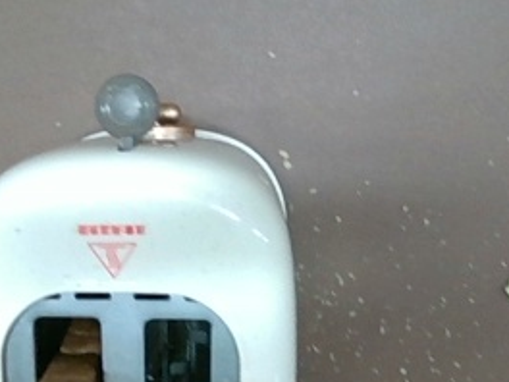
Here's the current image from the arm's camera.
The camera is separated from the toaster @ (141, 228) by 26.7 cm.
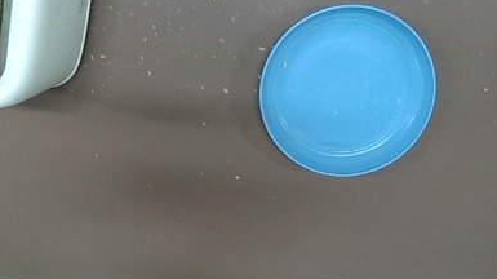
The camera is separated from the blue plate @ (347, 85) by 58.4 cm.
